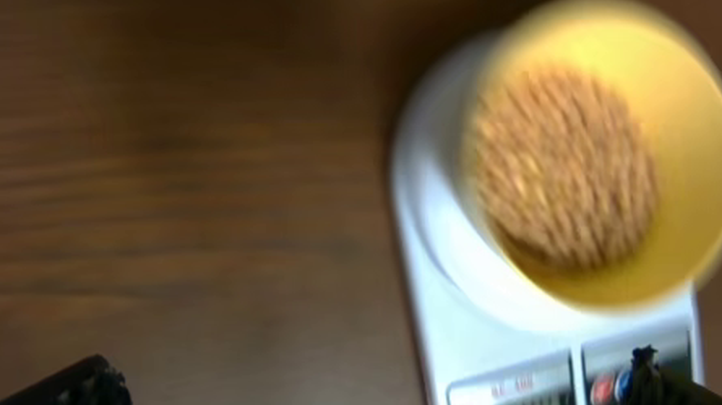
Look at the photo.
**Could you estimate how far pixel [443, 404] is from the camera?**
24.9 cm.

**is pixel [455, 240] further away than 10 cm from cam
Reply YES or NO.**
YES.

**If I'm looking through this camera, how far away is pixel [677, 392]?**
8.1 cm.

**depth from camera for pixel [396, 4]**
27.6 cm.

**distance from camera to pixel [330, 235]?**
26.4 cm.

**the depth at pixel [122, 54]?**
24.9 cm.

